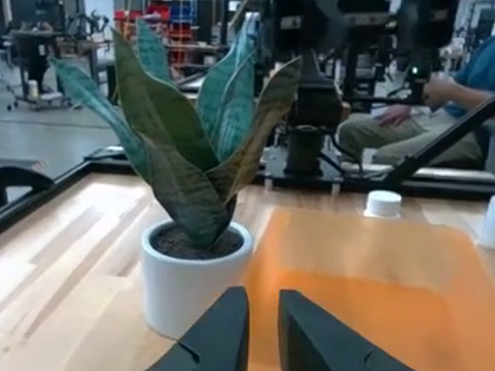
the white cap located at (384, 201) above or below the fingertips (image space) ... above
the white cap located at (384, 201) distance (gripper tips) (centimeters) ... 41.9
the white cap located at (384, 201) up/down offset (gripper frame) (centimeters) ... down: 7.7
